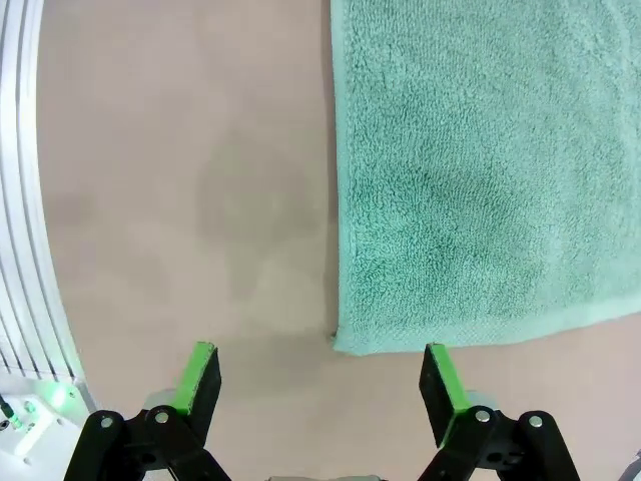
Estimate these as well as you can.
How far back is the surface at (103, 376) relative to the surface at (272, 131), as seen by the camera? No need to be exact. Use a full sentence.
The surface at (103, 376) is more remote from the camera than the surface at (272, 131) by 3 centimetres.
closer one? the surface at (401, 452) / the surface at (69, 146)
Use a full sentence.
Measured from the camera, the closer of the surface at (401, 452) and the surface at (69, 146) is the surface at (69, 146).
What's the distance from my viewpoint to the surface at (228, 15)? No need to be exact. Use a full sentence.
Measured from the camera, the surface at (228, 15) is 13 centimetres away.
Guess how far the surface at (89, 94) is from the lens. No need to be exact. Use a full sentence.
Measured from the camera, the surface at (89, 94) is 13 centimetres away.
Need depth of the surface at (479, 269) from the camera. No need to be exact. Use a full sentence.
Measured from the camera, the surface at (479, 269) is 17 centimetres away.
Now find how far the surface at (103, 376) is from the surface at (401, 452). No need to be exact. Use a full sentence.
The vector from the surface at (401, 452) to the surface at (103, 376) has a length of 19 centimetres.
